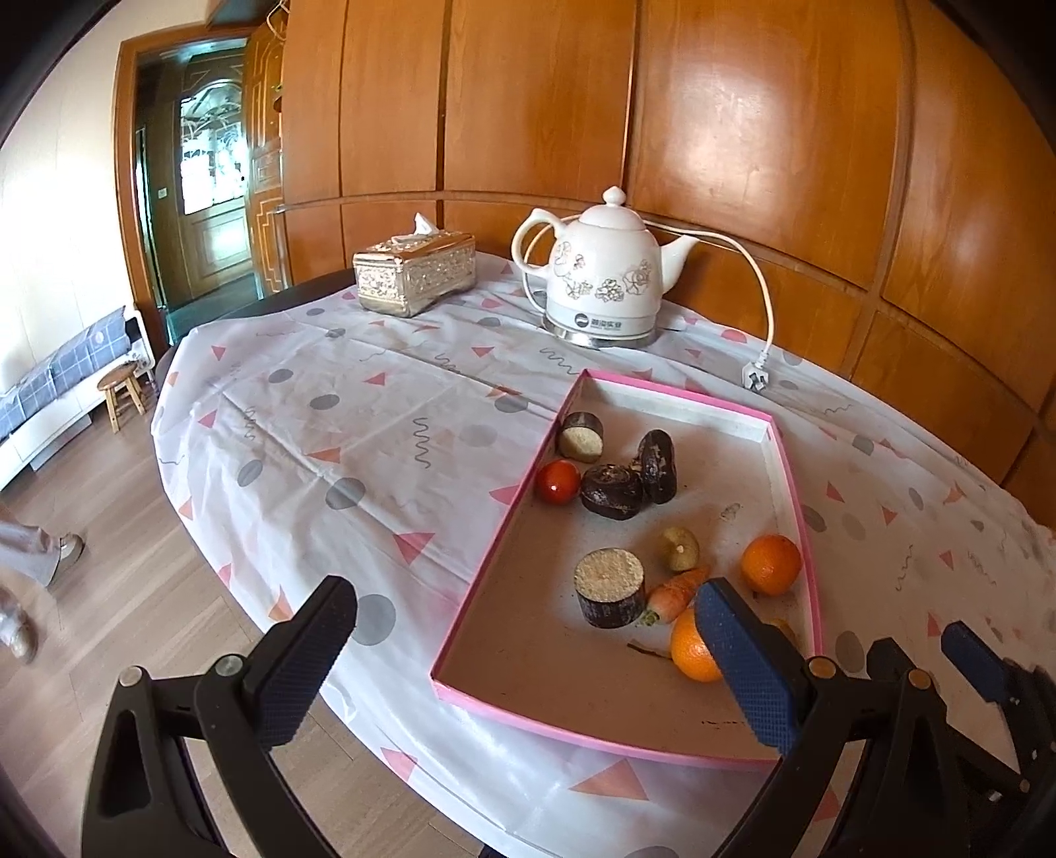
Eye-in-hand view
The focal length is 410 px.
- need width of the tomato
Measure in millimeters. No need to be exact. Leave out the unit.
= 29
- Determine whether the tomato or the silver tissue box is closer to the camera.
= tomato
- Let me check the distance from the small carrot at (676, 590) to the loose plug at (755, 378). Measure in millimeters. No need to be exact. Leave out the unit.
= 336
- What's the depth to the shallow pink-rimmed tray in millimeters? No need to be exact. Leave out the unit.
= 265
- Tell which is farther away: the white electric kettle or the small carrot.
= white electric kettle
